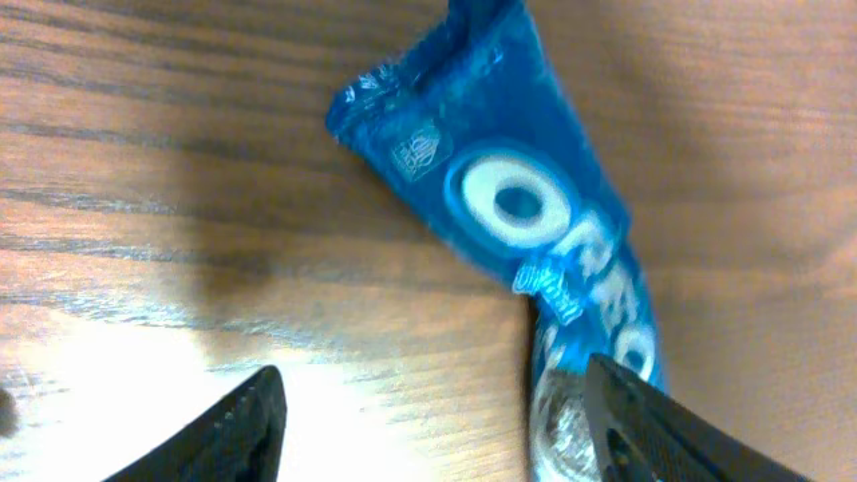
The distance from the fingertips to the blue foil Oreo biscuit packet is 6.6 centimetres.
